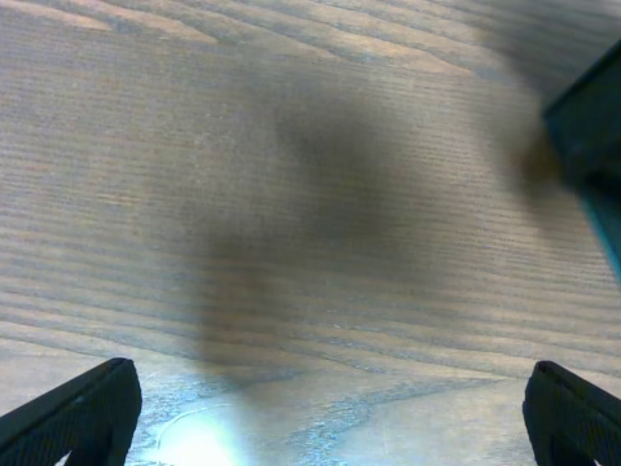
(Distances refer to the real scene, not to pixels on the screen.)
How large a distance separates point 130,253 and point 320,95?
0.449 ft

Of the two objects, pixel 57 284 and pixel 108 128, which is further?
pixel 108 128

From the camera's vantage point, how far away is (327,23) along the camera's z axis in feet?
0.85

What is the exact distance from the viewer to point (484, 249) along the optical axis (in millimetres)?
233

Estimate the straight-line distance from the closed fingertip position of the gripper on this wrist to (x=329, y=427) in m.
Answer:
0.13

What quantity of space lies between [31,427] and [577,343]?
250 mm

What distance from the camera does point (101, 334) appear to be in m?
0.21

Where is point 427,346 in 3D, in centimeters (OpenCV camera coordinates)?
(6.2, 5.9, 21.8)

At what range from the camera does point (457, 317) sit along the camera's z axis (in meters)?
0.22

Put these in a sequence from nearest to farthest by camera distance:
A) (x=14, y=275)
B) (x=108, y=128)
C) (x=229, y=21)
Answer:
1. (x=14, y=275)
2. (x=108, y=128)
3. (x=229, y=21)

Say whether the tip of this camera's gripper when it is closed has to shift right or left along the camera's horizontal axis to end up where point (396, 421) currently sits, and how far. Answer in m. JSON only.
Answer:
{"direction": "right", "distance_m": 0.040}

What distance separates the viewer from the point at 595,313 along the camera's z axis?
9.02 inches

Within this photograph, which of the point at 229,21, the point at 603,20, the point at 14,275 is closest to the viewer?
the point at 14,275

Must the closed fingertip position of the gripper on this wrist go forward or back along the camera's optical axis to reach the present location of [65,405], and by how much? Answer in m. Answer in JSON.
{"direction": "back", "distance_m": 0.022}

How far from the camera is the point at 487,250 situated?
9.16 inches

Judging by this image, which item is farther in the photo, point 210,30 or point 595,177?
point 210,30

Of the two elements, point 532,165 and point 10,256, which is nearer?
point 10,256

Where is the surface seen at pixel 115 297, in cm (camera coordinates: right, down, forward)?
(-9.6, 3.2, 21.1)

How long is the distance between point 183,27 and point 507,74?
0.665 ft

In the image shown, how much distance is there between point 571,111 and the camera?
0.23 meters

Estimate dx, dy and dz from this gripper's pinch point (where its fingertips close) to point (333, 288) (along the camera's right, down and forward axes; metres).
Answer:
(0.009, -0.005, 0.126)

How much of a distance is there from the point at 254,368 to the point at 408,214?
116 mm

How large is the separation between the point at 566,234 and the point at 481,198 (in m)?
0.06

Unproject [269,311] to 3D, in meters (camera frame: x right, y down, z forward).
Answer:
(-0.020, 0.040, 0.216)

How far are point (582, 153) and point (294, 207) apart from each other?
0.460ft

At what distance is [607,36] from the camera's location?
277 mm

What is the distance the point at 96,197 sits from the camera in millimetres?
222
